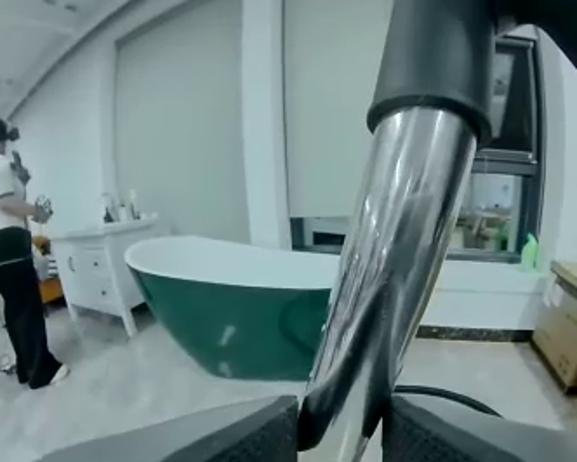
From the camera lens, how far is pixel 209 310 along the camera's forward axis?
1.098 meters

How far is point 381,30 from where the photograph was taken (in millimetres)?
1417

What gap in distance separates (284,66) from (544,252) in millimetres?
2042

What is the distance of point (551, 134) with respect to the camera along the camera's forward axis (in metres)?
1.037

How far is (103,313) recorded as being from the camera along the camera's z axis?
2.119 meters

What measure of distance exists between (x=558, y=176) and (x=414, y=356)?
52.24 inches

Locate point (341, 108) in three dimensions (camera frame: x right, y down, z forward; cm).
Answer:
(31.1, -78.2, 158.8)

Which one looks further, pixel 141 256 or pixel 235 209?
pixel 235 209

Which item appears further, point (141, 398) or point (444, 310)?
point (444, 310)

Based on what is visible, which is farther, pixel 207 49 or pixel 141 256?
pixel 207 49

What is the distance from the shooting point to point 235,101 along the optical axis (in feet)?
6.084

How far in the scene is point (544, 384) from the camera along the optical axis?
0.758 metres

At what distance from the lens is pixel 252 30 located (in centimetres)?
155.3

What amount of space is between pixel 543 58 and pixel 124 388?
306.8 centimetres

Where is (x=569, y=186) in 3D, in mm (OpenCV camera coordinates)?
(1455, -301, 923)

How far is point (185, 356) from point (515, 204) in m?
2.415

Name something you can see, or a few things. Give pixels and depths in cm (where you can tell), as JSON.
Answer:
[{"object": "chrome vacuum wand", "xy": [386, 264]}, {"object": "grey collar", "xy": [438, 46]}, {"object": "green bathtub", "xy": [238, 299], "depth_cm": 106.0}]

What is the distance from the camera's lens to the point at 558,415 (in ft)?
1.854
